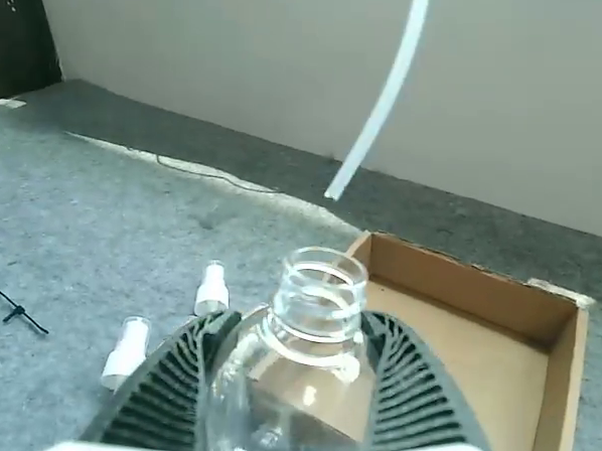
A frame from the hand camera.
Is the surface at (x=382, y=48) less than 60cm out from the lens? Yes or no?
yes
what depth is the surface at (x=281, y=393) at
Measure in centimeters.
I'd say 9.7cm.
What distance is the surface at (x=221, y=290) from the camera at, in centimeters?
Somewhere near 31.7cm.
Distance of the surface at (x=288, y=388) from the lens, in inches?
Approximately 3.8in.
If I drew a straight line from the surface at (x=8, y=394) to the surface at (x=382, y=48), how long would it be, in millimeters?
399mm
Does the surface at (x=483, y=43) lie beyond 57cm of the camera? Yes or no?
no
